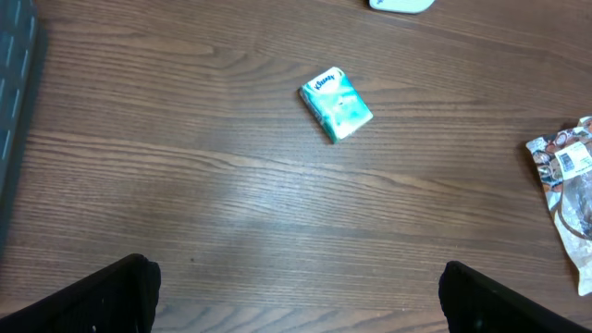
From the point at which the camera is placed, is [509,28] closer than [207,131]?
No

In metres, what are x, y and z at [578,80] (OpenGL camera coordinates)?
(0.438, 0.136, -0.464)

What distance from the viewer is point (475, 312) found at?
0.254 ft

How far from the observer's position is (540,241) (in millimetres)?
410

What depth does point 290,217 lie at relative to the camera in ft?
1.111

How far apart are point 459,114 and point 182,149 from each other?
0.357 meters

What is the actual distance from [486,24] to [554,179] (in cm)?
24.0

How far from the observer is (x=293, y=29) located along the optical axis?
1.209 ft

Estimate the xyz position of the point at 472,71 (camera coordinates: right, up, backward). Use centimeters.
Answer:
(24.7, 13.5, -42.1)

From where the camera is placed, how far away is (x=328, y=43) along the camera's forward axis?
37.7cm

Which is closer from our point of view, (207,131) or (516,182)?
(207,131)

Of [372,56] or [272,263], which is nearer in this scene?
[272,263]

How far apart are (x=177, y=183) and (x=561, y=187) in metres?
0.490

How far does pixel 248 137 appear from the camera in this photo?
0.339m

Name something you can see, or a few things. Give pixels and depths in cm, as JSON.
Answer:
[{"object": "teal tissue pack", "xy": [337, 104], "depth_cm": 33.7}]

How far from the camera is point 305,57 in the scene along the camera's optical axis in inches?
14.45

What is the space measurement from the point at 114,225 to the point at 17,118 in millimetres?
126

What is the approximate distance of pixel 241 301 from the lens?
0.317 metres
